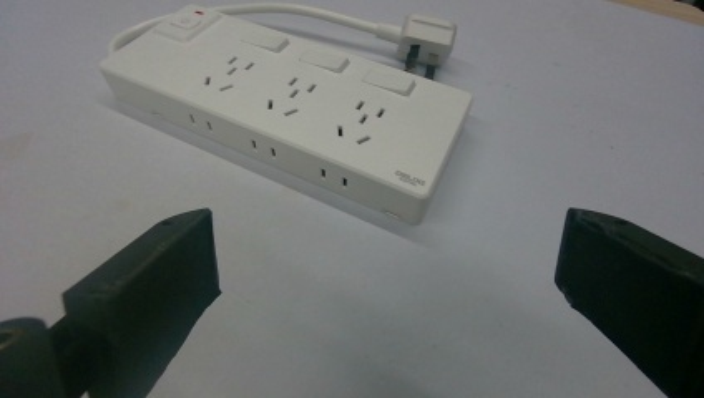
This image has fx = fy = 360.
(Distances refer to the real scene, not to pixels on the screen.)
Q1. How distant is pixel (640, 329) from pixel (108, 70)?
A1. 27.0 centimetres

Q2. How distant is pixel (410, 55) from pixel (412, 354)?
A2. 19.1 centimetres

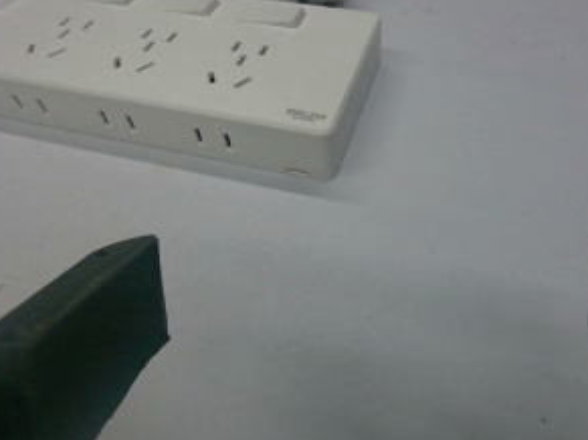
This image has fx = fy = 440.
Q3. How distant is pixel (388, 374) from pixel (63, 31)?
A3. 20.6 centimetres

Q4. How distant is pixel (100, 188) from pixel (457, 392)?
A4. 15.2 centimetres

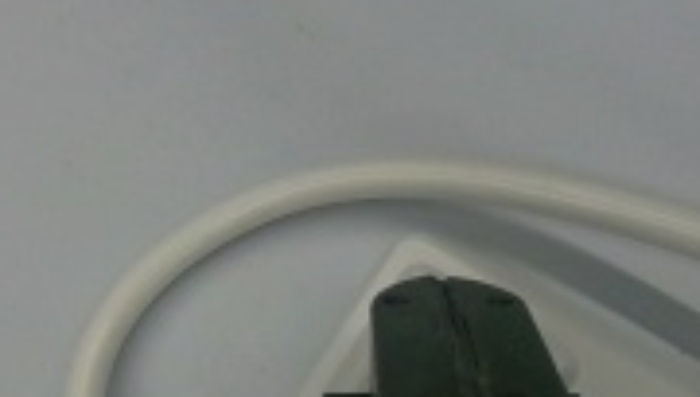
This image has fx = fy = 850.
Q5. How distant is pixel (453, 75) from pixel (161, 36)?
A5. 5.8 centimetres

Q6. How distant is pixel (620, 118) from pixel (639, 17)?
A6. 2.1 centimetres

